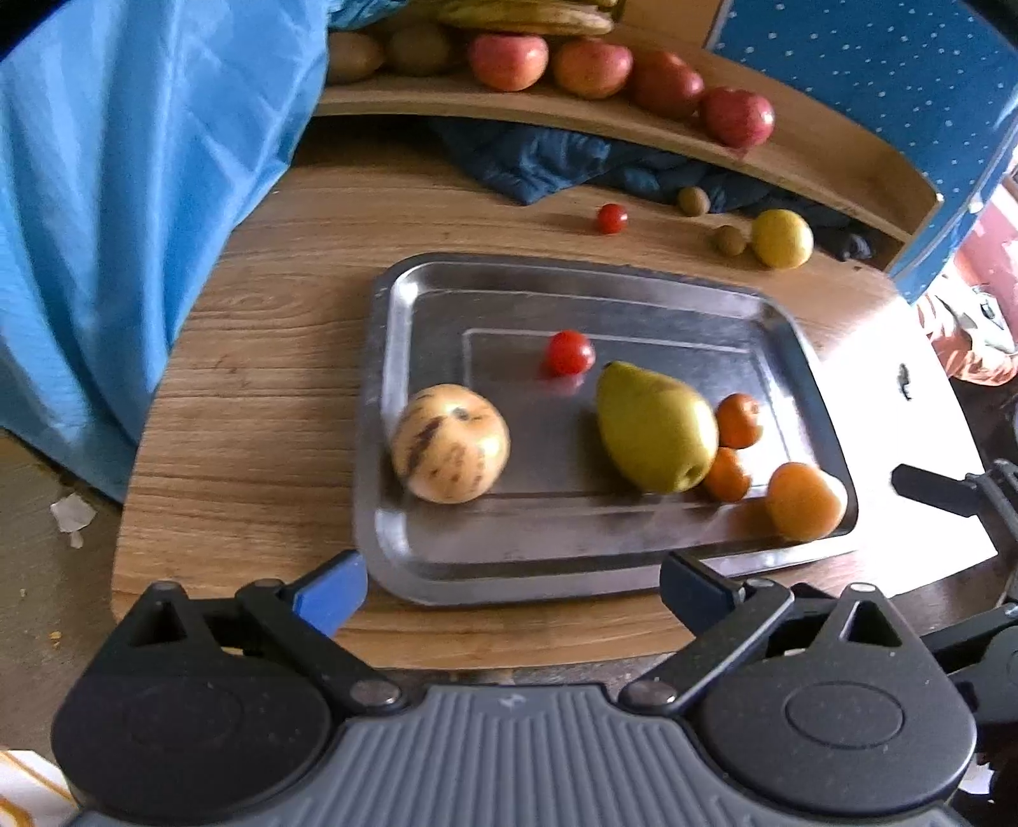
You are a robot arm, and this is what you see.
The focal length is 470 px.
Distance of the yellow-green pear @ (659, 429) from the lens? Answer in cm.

Roughly 20.3cm.

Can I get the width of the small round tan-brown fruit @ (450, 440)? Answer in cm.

The small round tan-brown fruit @ (450, 440): about 4.6cm.

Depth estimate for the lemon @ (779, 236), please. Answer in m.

The depth is 0.323m.

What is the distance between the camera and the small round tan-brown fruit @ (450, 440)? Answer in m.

Estimated at 0.181m.

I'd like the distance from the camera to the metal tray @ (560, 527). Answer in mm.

Estimated at 218mm.

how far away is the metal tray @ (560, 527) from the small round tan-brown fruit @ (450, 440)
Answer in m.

Around 0.072m.

